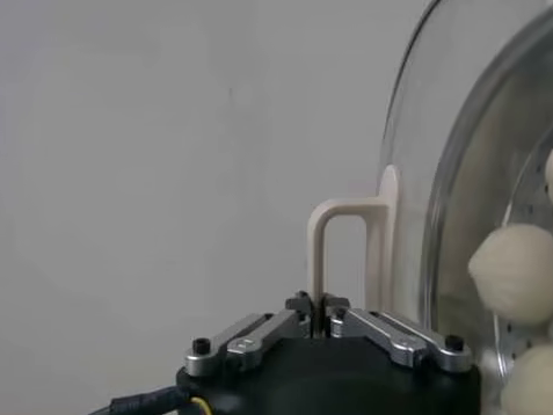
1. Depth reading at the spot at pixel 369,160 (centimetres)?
Roughly 52.0 cm
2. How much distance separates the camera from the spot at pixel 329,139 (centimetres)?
Roughly 52.1 cm
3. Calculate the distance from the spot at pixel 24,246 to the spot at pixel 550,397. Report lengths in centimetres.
Roughly 65.5 cm
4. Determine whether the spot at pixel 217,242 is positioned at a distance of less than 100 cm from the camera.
Yes
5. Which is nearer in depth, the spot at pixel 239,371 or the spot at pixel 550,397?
The spot at pixel 239,371
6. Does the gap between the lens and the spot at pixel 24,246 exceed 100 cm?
No
